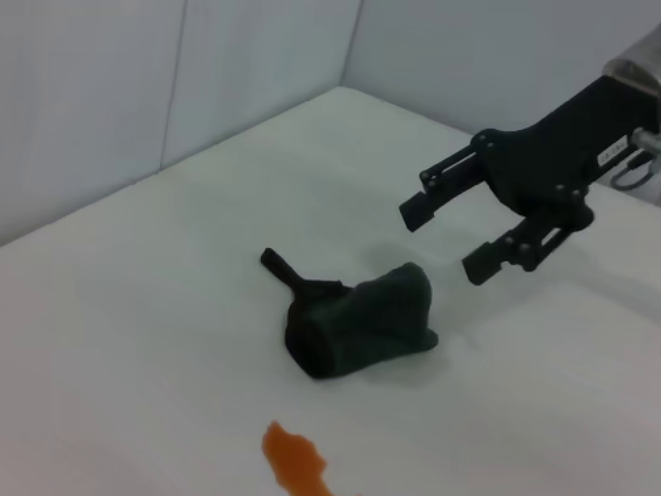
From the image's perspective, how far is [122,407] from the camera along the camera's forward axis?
43.9 centimetres

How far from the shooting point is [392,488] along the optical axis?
0.440 meters

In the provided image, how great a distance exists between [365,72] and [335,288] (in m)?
0.479

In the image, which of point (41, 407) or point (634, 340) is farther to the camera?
point (634, 340)

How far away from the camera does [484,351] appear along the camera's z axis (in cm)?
57.8

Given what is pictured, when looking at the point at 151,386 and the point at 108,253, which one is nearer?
the point at 151,386

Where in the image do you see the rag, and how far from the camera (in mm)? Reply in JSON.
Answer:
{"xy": [362, 320], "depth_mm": 527}

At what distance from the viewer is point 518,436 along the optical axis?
508 millimetres

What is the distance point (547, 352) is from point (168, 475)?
12.22 inches

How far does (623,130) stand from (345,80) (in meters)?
0.538

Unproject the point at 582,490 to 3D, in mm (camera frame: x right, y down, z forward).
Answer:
(148, 143, 481)

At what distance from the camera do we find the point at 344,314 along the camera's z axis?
1.706 feet

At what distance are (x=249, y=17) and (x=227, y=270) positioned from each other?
0.861 ft

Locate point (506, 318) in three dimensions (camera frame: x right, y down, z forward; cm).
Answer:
(13.6, 5.4, 62.4)

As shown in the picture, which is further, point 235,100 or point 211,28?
point 235,100

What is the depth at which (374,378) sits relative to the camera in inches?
20.37

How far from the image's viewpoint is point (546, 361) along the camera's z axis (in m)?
0.587

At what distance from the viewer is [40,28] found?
1.594ft
